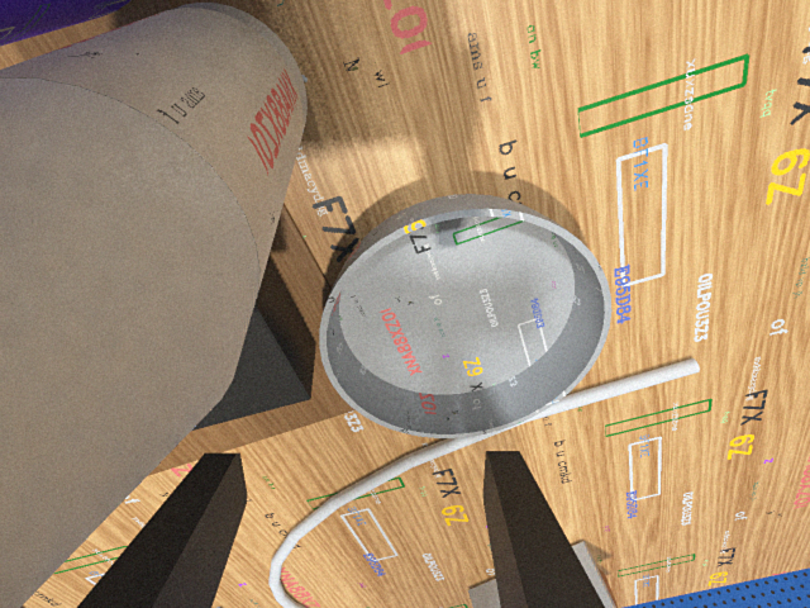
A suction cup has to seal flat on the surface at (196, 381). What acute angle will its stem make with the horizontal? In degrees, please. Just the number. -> 21
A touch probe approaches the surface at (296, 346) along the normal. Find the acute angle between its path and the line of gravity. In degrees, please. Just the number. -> 90
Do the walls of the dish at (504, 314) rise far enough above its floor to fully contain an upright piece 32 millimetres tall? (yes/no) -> no
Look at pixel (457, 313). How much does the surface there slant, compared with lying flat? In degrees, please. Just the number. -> 0
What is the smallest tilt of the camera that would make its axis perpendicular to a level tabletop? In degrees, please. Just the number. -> 36
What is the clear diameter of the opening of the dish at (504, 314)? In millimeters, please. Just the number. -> 103
